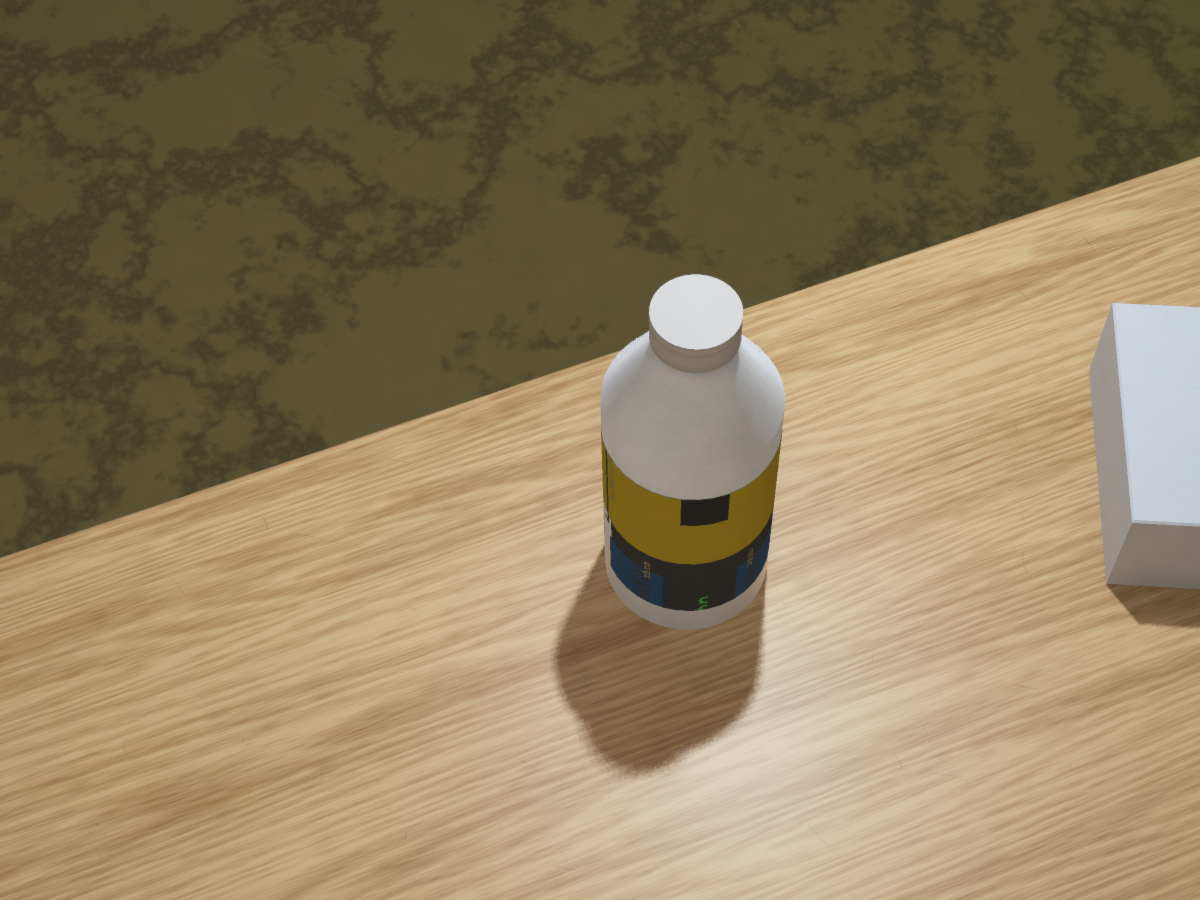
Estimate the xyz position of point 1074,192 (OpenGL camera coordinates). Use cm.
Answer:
(48.2, 26.1, -191.1)

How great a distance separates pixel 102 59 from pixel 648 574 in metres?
1.535

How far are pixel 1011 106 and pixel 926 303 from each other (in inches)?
49.31

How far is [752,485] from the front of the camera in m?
0.642

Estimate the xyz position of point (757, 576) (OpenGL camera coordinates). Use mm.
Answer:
(59, -48, -708)

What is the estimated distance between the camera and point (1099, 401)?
0.752 metres

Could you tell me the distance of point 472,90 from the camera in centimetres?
200.4

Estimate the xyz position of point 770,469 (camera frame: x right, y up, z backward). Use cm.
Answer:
(5.9, -0.7, -64.8)

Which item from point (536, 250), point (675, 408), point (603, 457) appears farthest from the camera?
point (536, 250)

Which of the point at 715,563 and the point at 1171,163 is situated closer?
the point at 715,563

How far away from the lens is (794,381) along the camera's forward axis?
77.7 cm

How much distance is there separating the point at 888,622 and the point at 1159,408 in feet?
0.426

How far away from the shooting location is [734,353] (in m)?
0.605

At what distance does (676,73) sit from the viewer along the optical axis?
2012mm

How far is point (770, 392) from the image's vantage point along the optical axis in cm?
63.0

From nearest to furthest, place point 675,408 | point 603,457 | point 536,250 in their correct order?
point 675,408 → point 603,457 → point 536,250

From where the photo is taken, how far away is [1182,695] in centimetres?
69.6

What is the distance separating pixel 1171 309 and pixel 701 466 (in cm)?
22.9

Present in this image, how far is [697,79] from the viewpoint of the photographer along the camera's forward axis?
2.007 meters

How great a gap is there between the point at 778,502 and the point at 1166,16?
1.494m

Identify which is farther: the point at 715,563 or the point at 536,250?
the point at 536,250

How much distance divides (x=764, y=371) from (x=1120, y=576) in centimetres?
18.3

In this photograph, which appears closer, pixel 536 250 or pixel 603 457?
pixel 603 457
